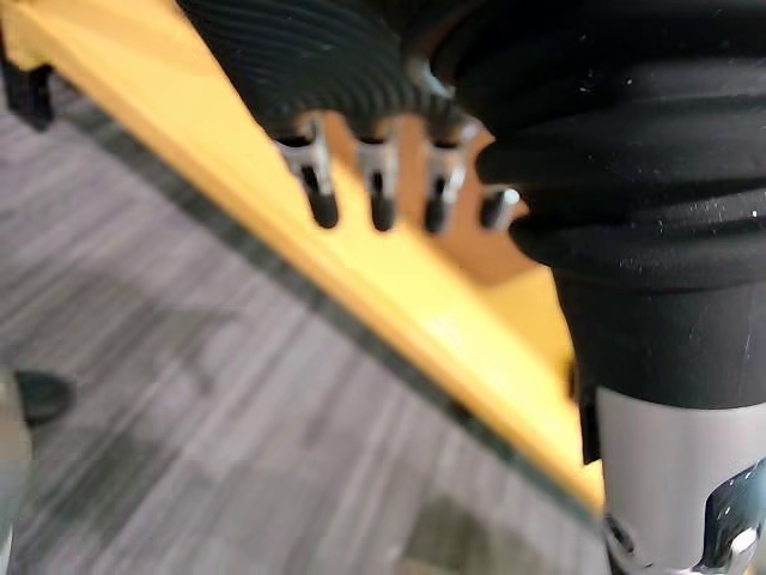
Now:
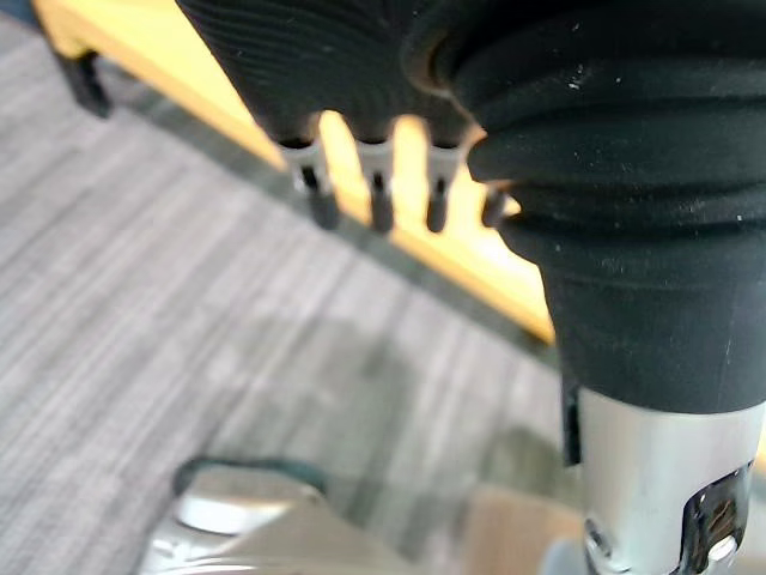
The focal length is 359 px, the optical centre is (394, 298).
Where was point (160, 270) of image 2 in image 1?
[88, 315]
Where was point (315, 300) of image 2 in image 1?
[262, 360]
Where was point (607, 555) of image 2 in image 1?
on the gripper
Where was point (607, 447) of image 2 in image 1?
on the gripper
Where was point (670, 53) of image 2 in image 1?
on the gripper
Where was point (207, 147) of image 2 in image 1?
[163, 182]
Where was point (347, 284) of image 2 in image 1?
[297, 345]
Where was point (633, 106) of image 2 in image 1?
on the gripper
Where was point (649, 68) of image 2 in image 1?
on the gripper
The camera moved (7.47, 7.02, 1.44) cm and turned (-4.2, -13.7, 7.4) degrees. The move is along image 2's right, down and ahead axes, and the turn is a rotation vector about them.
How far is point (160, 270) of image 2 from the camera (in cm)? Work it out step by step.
Same point in image 1: (88, 315)
Lens distortion: small
Without the rotation = (88, 315) rotated by (4.2, 13.7, -7.4) degrees = (216, 316)
Disparity in x = 216 - 160 = 56 px
Pixels from centre = 216 - 394 = -178 px
Depth = (focal length × move right - pixels from centre × move ahead) / disparity = (359 × 7.47 - (-178) × 1.44) / 56 = (2681.73 - (-256.32)) / 56 = 2938.05 / 56 = 52.5 cm
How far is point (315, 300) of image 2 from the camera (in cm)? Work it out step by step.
Same point in image 1: (262, 360)
Lens distortion: small
Without the rotation = (262, 360) rotated by (4.2, 13.7, -7.4) degrees = (361, 341)
Disparity in x = 361 - 315 = 46 px
Pixels from centre = 361 - 394 = -33 px
Depth = (focal length × move right - pixels from centre × move ahead) / disparity = (359 × 7.47 - (-33) × 1.44) / 46 = (2681.73 - (-47.52)) / 46 = 2729.25 / 46 = 59.3 cm
